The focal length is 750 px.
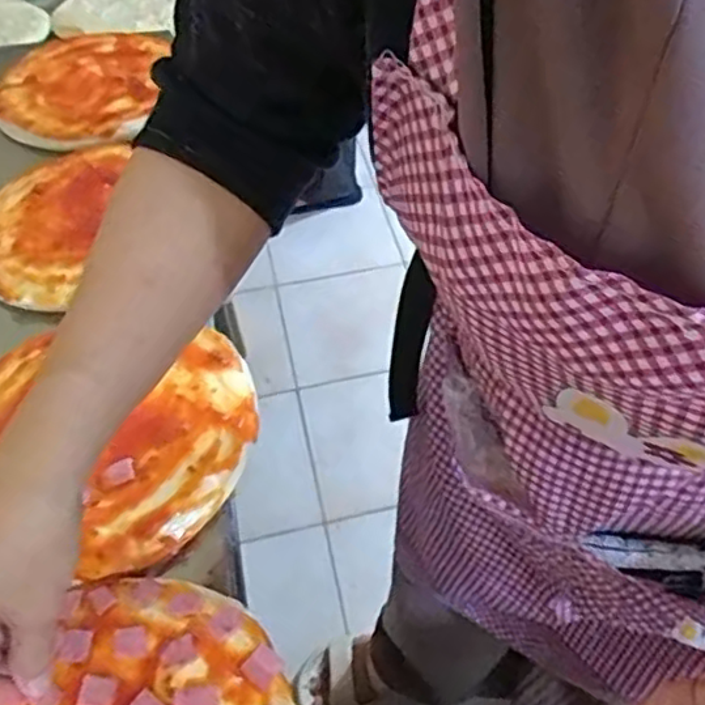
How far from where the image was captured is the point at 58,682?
405 mm

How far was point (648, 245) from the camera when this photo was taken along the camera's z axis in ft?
0.600

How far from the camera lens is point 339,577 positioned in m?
1.292

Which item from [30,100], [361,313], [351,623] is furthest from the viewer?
[361,313]

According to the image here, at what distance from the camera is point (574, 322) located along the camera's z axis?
21.3 cm

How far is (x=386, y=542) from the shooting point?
4.373ft

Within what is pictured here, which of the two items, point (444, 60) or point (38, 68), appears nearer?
point (444, 60)

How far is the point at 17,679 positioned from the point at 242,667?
105 millimetres

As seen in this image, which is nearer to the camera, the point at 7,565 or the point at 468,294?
the point at 468,294

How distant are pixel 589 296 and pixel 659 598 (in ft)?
0.998

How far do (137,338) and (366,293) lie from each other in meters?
1.264

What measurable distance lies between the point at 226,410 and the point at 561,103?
0.367 metres

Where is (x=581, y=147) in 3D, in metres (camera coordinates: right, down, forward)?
(0.057, -0.051, 0.179)

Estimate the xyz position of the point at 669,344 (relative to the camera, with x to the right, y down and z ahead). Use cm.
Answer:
(8.5, -0.2, 19.5)

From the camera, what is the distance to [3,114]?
2.471ft

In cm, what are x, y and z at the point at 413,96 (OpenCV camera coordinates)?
(2.0, -8.3, 23.7)

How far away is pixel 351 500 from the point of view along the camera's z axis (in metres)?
1.384

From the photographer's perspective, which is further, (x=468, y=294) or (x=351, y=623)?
(x=351, y=623)

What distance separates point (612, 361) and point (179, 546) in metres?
0.324

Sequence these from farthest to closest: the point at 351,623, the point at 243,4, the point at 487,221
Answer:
the point at 351,623 > the point at 243,4 > the point at 487,221

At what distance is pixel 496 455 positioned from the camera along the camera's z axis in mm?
471

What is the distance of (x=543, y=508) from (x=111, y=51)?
696 millimetres

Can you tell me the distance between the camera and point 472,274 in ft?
0.777
